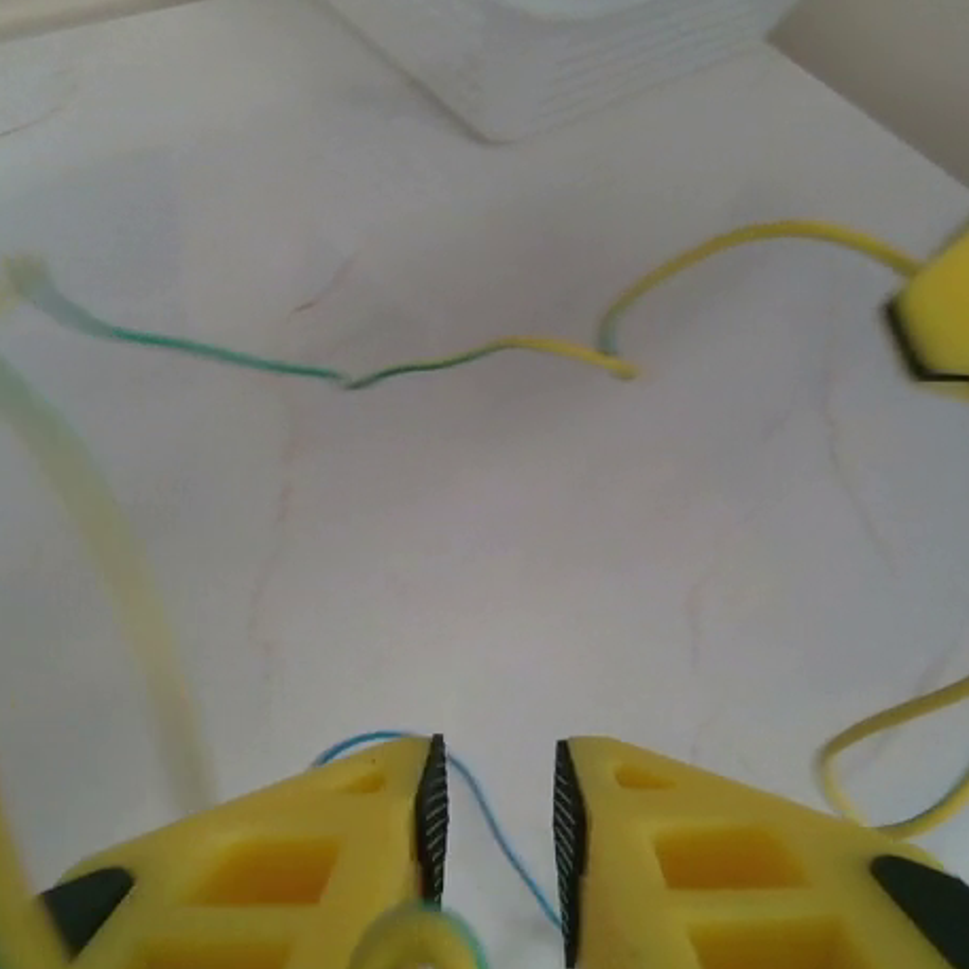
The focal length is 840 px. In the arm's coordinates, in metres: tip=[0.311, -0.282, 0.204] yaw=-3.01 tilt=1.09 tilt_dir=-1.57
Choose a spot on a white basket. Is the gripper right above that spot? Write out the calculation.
White basket: pixel (516, 56)
Spot straight below the gripper: (355, 958)
Offset right in the picture ≈ 0.037 m
Offset up in the picture ≈ 0.366 m
Picture right, in the arm's axes = (cos(yaw), sin(yaw)) = (cos(-3.01), sin(-3.01)) = (-0.991, -0.131)
Picture up, in the arm's axes = (-sin(yaw), cos(yaw)) = (0.131, -0.991)
Move = offset right × picture right + offset up × picture up = 0.037 × (-0.991, -0.131) + 0.366 × (0.131, -0.991) = (0.011, -0.368) m
Target = tip + move = (0.311, -0.282) + (0.011, -0.368) = (0.322, -0.650) m
Distance to move = √(0.011² + (-0.368)²) = 0.368 m
Lined up (within 0.02 m)? 0.368 ≥ 0.02, so no
